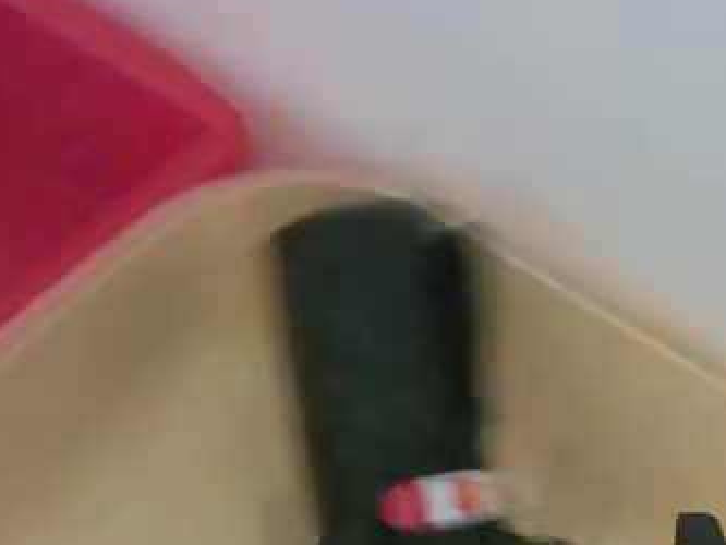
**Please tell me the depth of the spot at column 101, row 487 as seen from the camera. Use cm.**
Approx. 23.5cm.

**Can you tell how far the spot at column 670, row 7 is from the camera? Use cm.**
Approx. 18.8cm.

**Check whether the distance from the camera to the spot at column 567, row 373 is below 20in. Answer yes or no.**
Yes.

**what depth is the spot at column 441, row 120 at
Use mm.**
Approx. 250mm.

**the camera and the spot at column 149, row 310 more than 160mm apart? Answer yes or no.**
Yes.

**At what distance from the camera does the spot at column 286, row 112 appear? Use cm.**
Approx. 28.0cm.

